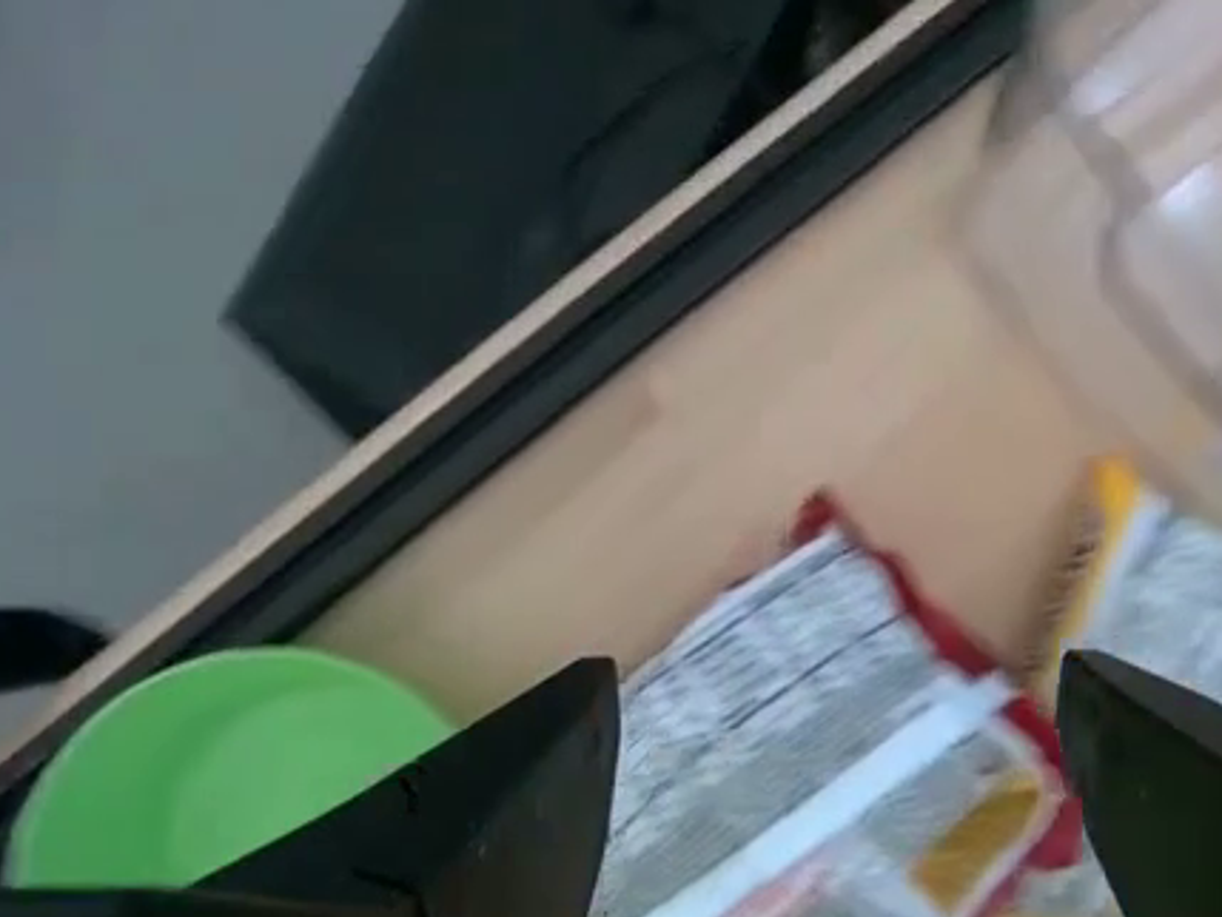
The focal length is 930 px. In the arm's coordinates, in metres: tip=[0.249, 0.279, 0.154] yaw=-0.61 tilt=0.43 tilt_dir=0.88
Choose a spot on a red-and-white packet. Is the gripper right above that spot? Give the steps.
Red-and-white packet: at (824, 756)
Where the gripper would land: (776, 643)
Error right in the picture ≈ 0.011 m
Error up in the picture ≈ -0.026 m
Picture right, in the arm's axes = (cos(yaw), sin(yaw)) = (cos(-0.61), sin(-0.61)) = (0.820, -0.573)
Picture up, in the arm's axes = (-sin(yaw), cos(yaw)) = (0.573, 0.820)
Move = error right * picture right + error up * picture up = 0.011 * (0.820, -0.573) + (-0.026) * (0.573, 0.820) = (-0.006, -0.028) m
Target = tip + move = (0.249, 0.279) + (-0.006, -0.028) = (0.243, 0.251) m
Distance to move = sqrt((-0.006)^2 + (-0.028)^2) = 0.029 m
Lined up (within 0.02 m)? 0.029 >= 0.02, so no
